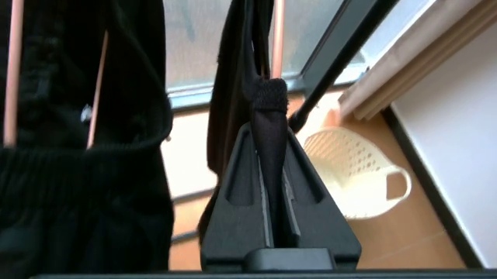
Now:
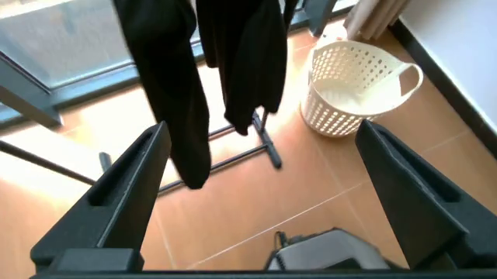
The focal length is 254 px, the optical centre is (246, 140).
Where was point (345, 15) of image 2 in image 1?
[342, 89]
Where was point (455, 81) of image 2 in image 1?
[437, 180]
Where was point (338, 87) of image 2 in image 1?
[324, 165]
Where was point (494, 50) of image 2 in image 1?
[477, 164]
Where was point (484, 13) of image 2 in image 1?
[471, 127]
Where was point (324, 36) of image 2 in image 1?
[317, 107]
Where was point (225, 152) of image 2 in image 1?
[193, 218]
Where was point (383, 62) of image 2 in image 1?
[372, 156]
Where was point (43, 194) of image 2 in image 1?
out of view
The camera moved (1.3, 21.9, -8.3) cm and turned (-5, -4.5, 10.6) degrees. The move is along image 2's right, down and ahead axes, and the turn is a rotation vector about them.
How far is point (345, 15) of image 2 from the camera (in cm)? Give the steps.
Match in image 1: (342, 89)
Lens distortion: small
Without the rotation = (342, 89) rotated by (5, 4.5, -10.6) degrees = (354, 44)
Disparity in y = 44 - 15 = 29 px
Pixels from centre = 44 - 140 = -96 px
Depth = (focal length * move down - pixels from centre * move ahead) / disparity = (254 * 21.9 - (-96) * (-8.3)) / 29 = (5562.6 - 796.8) / 29 = 4765.8 / 29 = 164.3 cm
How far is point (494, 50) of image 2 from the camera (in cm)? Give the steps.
Match in image 1: (477, 164)
Lens distortion: small
Without the rotation = (477, 164) rotated by (5, 4.5, -10.6) degrees = (515, 95)
Disparity in y = 95 - 50 = 45 px
Pixels from centre = 95 - 140 = -45 px
Depth = (focal length * move down - pixels from centre * move ahead) / disparity = (254 * 21.9 - (-45) * (-8.3)) / 45 = (5562.6 - 373.5) / 45 = 5189.1 / 45 = 115.3 cm
